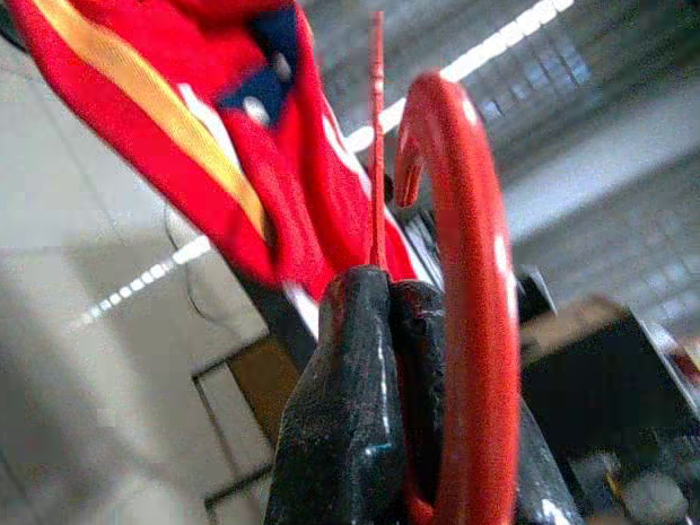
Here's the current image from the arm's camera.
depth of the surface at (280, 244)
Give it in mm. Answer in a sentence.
The depth of the surface at (280, 244) is 227 millimetres.
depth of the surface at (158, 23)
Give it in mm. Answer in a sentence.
The depth of the surface at (158, 23) is 241 millimetres.
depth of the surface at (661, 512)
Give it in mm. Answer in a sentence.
The depth of the surface at (661, 512) is 784 millimetres.
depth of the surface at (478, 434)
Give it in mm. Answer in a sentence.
The depth of the surface at (478, 434) is 65 millimetres.
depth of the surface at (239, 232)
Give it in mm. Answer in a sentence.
The depth of the surface at (239, 232) is 216 millimetres.
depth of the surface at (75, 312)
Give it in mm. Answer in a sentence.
The depth of the surface at (75, 312) is 1015 millimetres.
